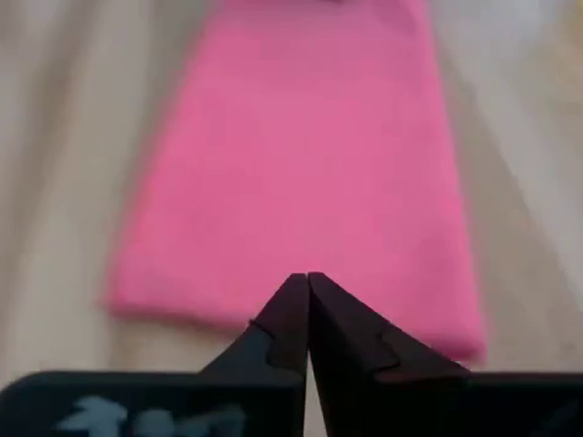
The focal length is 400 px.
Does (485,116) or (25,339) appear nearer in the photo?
(25,339)

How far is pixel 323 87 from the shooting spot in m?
0.230

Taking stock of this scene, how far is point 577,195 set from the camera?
21.0 centimetres

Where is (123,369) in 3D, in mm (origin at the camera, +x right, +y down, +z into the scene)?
(-60, 54, 137)

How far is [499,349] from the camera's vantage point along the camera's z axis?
15.9 cm

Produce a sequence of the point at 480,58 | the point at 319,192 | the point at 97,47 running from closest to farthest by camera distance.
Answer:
the point at 319,192
the point at 97,47
the point at 480,58

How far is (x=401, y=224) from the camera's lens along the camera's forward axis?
186mm

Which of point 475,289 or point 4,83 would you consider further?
point 4,83

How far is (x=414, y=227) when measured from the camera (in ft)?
0.609

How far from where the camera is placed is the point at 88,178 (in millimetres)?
180

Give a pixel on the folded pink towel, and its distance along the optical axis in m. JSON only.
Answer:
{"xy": [300, 170], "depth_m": 0.195}

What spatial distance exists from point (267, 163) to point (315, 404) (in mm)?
109

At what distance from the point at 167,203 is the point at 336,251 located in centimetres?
7.8

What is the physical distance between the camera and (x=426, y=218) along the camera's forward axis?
18.9cm

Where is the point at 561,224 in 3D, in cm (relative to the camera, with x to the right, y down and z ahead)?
(12.9, 0.3, 19.8)

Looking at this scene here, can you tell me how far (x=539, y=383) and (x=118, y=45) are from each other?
0.264 metres

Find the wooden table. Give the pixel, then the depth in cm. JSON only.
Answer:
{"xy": [7, 183], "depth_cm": 17.2}

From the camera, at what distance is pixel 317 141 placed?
0.677 feet

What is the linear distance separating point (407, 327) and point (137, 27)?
0.769 ft
